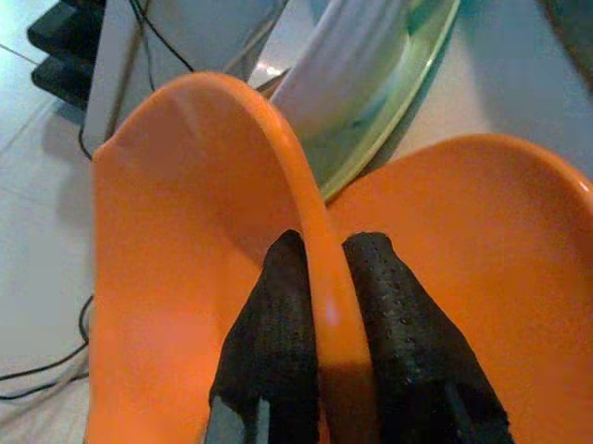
[INFO] the spot at pixel <23, 273> camera depth: 0.592 m
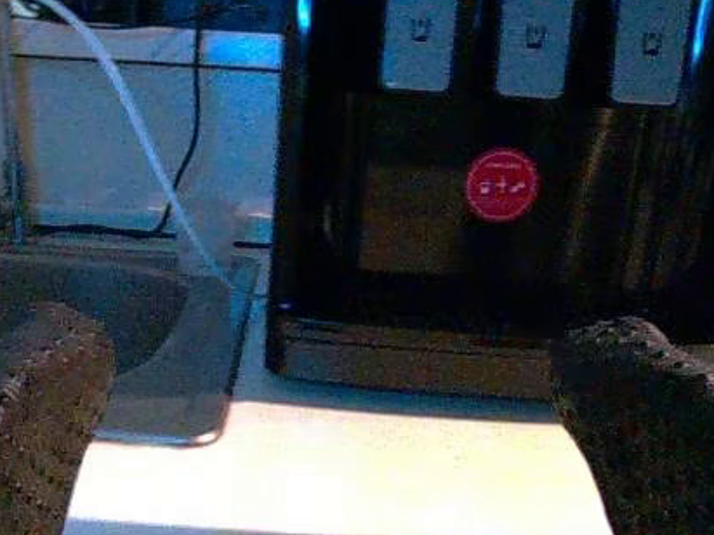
[INFO] the spot at pixel <502, 98> camera depth: 0.426 m
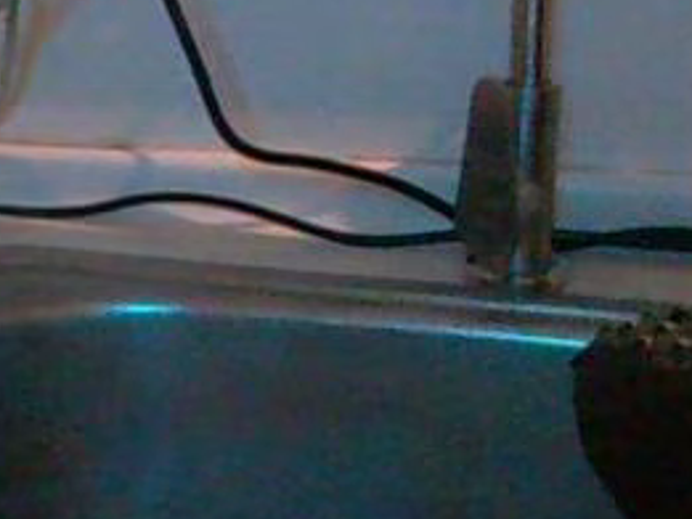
[INFO] the spot at pixel <208, 3> camera depth: 0.512 m
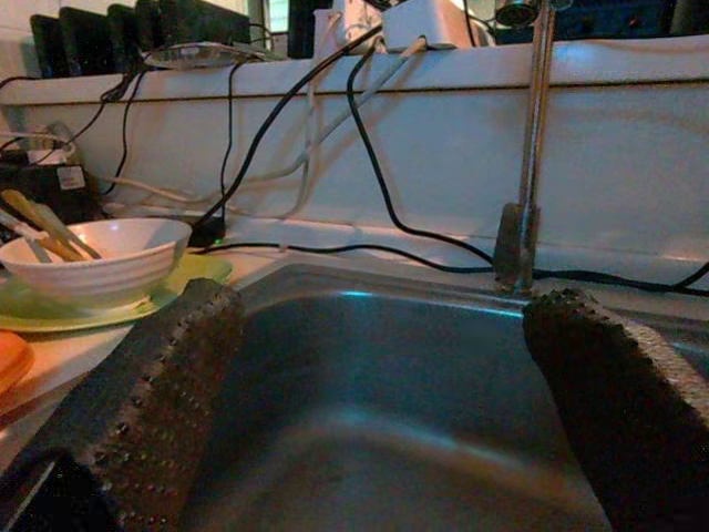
[INFO] the spot at pixel <613, 364> camera depth: 0.076 m
